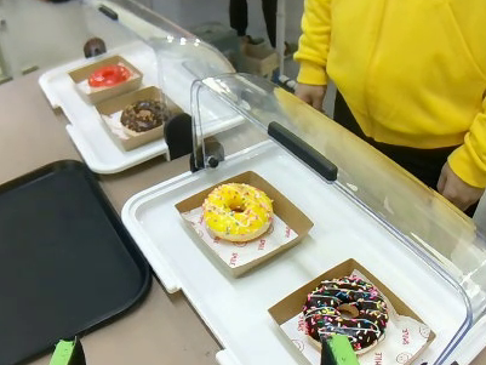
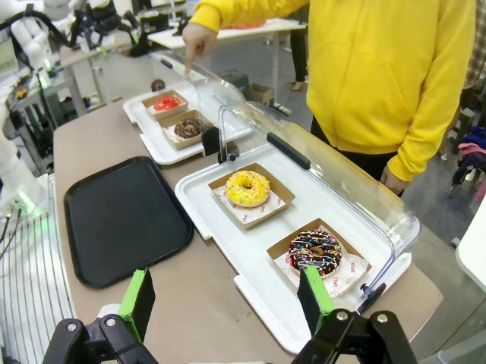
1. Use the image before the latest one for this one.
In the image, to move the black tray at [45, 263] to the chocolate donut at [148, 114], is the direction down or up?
Up.
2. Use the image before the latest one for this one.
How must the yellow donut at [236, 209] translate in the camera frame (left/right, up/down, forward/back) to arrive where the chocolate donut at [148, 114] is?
Left: 15.7 cm, up: 17.0 cm and forward: 18.7 cm.
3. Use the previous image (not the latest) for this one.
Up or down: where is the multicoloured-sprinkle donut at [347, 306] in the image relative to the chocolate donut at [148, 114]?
Down.
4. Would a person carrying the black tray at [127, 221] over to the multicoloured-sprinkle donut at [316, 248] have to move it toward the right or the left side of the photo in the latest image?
Right.
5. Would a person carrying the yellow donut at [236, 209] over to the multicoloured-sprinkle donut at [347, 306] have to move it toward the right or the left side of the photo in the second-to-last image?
Right.
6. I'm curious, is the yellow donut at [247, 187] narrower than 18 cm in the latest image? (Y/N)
Y.
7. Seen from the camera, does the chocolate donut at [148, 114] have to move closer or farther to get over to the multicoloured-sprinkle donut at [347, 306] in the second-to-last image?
Closer.
